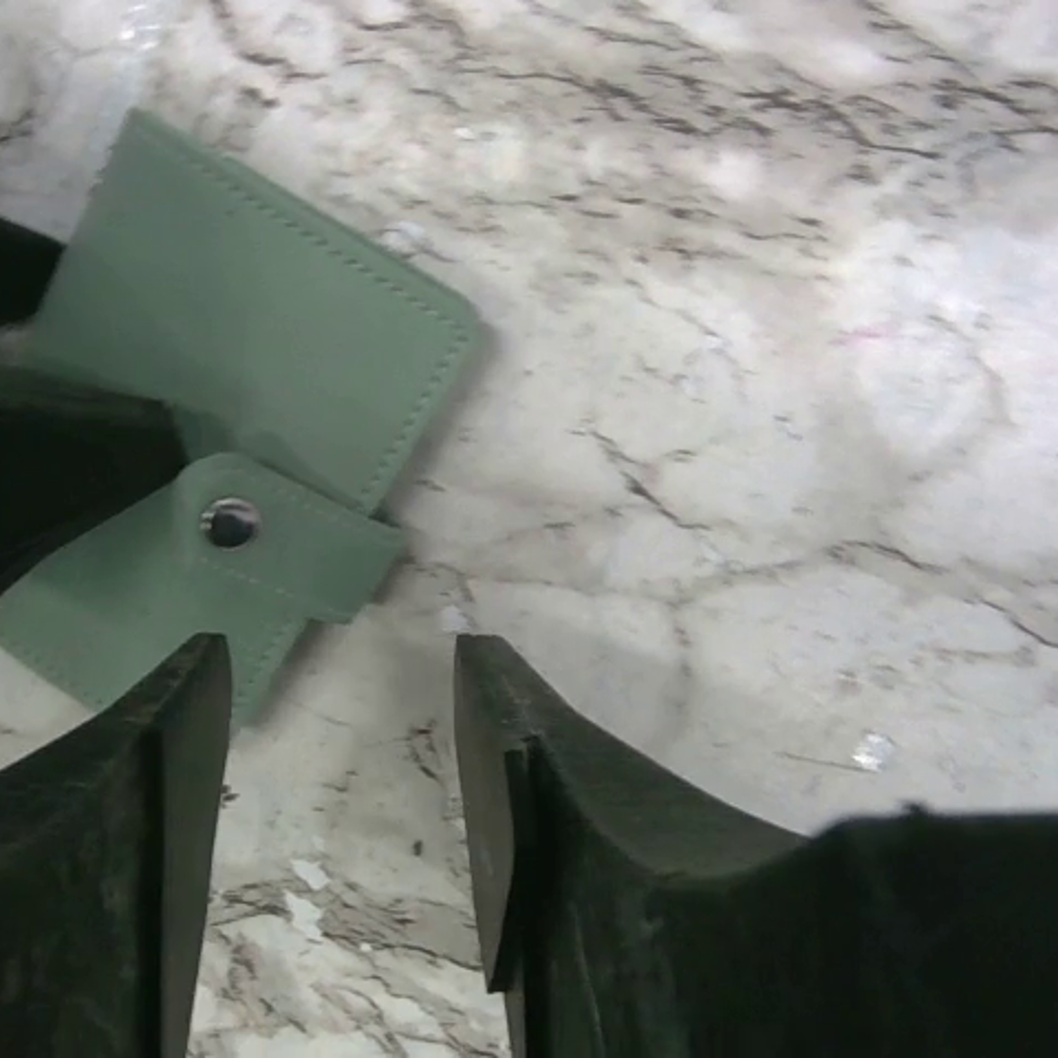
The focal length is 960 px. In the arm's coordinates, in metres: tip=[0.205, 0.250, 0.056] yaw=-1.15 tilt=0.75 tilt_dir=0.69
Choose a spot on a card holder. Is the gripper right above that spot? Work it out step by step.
Card holder: at (263, 331)
Spot straight below the gripper: (406, 592)
Offset right in the image ≈ -0.022 m
Offset up in the image ≈ 0.051 m
Image right, in the arm's axes = (cos(yaw), sin(yaw)) = (cos(-1.15), sin(-1.15)) = (0.408, -0.913)
Image up, in the arm's axes = (-sin(yaw), cos(yaw)) = (0.913, 0.408)
Move = offset right * image right + offset up * image up = -0.022 * (0.408, -0.913) + 0.051 * (0.913, 0.408) = (0.038, 0.041) m
New position = tip + move = (0.205, 0.250) + (0.038, 0.041) = (0.243, 0.291) m
Length of the move = sqrt(0.038^2 + 0.041^2) = 0.056 m
Lined up (within 0.02 m)? 0.056 >= 0.02, so no
